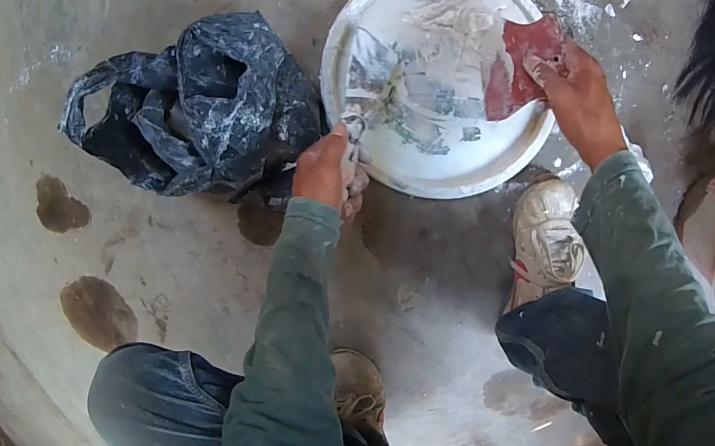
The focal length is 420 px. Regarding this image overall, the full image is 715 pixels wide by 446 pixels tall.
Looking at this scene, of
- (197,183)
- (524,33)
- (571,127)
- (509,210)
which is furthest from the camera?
(509,210)

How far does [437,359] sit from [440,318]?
0.077m

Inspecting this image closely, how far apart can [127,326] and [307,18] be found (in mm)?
588

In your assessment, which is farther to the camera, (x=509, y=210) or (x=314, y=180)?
(x=509, y=210)

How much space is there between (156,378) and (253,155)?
0.821ft

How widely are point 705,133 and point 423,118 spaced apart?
463mm

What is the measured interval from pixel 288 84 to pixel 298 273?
21.7cm

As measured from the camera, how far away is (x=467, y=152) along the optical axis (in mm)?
512

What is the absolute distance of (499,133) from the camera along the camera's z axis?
19.58 inches

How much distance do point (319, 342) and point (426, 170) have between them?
0.261 metres

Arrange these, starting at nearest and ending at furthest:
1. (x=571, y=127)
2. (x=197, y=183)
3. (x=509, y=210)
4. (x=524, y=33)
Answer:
(x=571, y=127) < (x=524, y=33) < (x=197, y=183) < (x=509, y=210)

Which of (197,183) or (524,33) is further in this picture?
(197,183)

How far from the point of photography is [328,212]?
389 mm

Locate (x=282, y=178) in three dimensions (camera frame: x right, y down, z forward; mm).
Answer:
(-93, -53, 511)

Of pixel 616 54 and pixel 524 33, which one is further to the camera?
pixel 616 54

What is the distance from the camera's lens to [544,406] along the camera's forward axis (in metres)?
0.673

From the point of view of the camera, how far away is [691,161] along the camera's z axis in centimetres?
49.9

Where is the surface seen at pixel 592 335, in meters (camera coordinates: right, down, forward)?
(0.255, 0.133, 0.403)

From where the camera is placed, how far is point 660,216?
0.940 feet

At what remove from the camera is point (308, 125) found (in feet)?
1.548

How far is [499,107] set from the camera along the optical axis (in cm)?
42.7

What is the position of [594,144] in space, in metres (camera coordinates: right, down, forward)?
(0.206, -0.066, 0.321)

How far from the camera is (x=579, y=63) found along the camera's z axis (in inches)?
13.16
